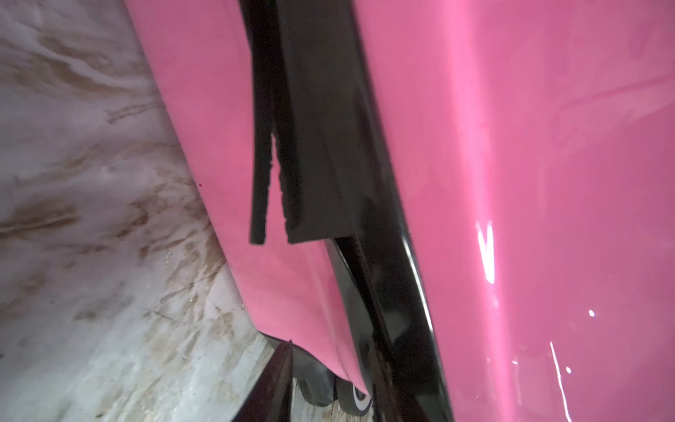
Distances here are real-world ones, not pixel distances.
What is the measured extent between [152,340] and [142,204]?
6.7cm

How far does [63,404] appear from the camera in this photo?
3.89 inches

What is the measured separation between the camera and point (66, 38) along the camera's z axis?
10.8 cm

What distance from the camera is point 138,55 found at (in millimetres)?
128

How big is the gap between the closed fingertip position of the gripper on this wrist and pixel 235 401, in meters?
0.110

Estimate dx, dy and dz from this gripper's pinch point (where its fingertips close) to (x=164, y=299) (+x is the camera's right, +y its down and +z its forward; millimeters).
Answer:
(-93, -10, 35)

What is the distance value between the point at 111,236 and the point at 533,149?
16.6cm

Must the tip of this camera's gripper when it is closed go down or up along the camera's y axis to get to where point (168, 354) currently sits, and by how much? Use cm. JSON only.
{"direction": "down", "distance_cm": 1.9}

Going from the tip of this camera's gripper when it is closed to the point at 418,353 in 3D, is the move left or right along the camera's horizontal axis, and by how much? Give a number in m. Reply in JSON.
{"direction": "right", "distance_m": 0.025}

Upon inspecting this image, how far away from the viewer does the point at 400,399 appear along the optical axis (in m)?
0.065

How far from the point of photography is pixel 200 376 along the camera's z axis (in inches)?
5.59

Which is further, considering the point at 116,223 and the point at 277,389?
the point at 116,223

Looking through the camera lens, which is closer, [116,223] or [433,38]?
[433,38]

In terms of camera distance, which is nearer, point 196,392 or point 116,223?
point 116,223

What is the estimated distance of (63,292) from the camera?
0.101 m

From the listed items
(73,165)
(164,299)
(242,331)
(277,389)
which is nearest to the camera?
(277,389)

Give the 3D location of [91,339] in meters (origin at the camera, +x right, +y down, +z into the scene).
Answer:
(-0.110, 0.050, 0.107)

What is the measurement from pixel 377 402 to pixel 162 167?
151 mm

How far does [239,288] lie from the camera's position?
0.155 meters

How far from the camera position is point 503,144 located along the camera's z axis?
52 millimetres

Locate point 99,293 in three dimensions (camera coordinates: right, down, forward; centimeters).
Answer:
(-10.9, 3.2, 11.0)

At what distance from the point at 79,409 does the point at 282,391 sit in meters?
0.103

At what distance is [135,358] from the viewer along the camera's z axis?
119mm

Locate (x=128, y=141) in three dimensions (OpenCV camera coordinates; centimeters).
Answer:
(-10.6, -3.8, 12.3)

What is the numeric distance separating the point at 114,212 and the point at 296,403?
0.613ft

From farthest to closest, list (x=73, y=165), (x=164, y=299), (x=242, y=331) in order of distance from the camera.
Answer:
(x=242, y=331), (x=164, y=299), (x=73, y=165)

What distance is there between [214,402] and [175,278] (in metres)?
0.078
